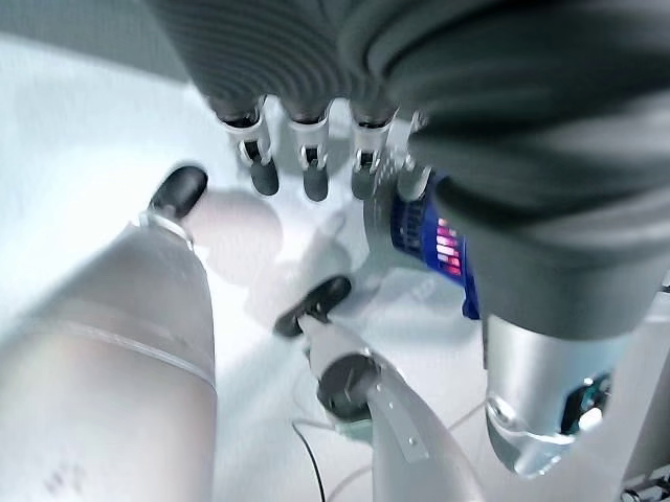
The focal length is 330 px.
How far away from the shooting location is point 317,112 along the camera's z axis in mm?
207

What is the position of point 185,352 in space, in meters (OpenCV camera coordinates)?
(-0.065, 0.035, 0.138)

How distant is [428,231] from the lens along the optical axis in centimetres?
58.5

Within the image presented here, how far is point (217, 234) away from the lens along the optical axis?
663 millimetres

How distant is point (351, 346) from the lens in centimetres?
48.2

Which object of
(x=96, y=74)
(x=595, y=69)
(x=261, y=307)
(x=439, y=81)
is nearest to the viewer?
(x=595, y=69)

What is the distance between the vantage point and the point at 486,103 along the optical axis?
0.093 m

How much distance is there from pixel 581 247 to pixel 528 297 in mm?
35

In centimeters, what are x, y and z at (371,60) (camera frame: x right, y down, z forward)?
(1.0, -7.3, 11.5)

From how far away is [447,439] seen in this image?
308mm

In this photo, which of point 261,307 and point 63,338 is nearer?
point 63,338

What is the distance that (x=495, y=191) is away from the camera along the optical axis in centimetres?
10.6

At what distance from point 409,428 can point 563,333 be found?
23.8cm

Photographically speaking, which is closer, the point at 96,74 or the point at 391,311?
the point at 96,74

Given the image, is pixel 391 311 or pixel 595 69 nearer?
pixel 595 69

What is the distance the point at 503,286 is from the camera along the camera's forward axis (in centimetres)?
13.3

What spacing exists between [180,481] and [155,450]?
0.013 meters

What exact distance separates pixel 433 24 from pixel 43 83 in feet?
2.294

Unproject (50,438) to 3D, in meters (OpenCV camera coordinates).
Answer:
(-0.108, 0.063, 0.122)

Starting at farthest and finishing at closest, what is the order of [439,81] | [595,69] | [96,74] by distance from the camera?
[96,74] > [439,81] > [595,69]

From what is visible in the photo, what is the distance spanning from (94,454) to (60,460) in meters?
0.011

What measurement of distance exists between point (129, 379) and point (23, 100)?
26.24 inches

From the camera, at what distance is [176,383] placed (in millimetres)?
123
